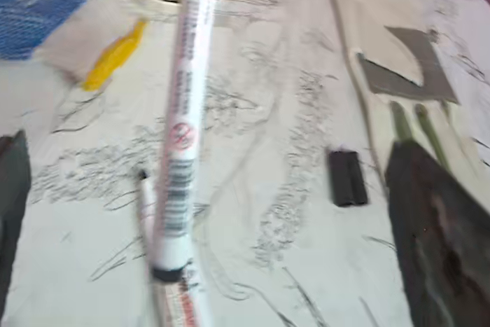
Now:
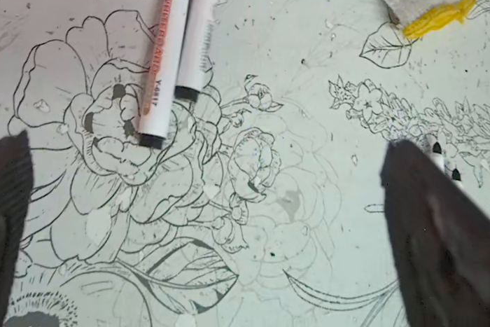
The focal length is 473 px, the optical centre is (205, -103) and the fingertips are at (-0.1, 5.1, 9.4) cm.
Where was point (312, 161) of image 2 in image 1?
[22, 271]
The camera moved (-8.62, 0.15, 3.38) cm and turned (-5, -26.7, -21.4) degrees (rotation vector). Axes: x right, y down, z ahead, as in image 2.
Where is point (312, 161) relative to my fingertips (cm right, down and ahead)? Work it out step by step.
Match in image 1: (22, 271)
Lens distortion: small
Without the rotation = (22, 271) rotated by (5, 26.7, 21.4) degrees = (154, 134)
Parallax in x = 154 - 312 = -158 px
Pixels from centre = 154 - 205 = -51 px
Depth = (focal length · move right - pixels from centre · move ahead) / parallax = (473 · (-8.62) - (-51) · 3.38) / (-158) = (-4077.26 - (-172.38)) / (-158) = -3904.88 / (-158) = 24.7 cm
Right of the camera ≈ 5.6 cm
Down from the camera ≈ 12.9 cm
From the fingertips = (right, down, depth) - fingertips = (5.6, 12.9, 24.7) - (-0.1, 5.1, 9.4) = (5.7, 7.8, 15.3) cm
Is that point where the fingertips would close? no
